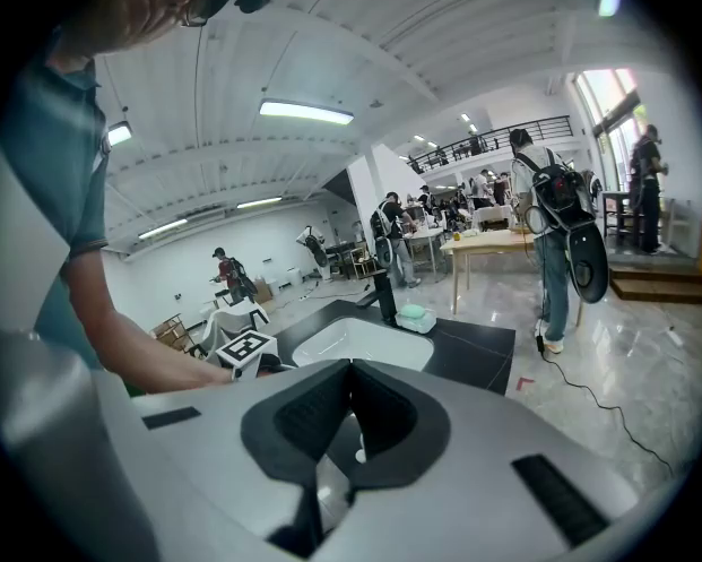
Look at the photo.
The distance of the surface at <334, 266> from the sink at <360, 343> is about 14.5 feet.
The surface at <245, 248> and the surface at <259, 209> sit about 3.9 feet from each other.
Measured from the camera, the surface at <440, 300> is 6.5 feet away.
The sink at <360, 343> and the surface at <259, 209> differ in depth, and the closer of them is the sink at <360, 343>.
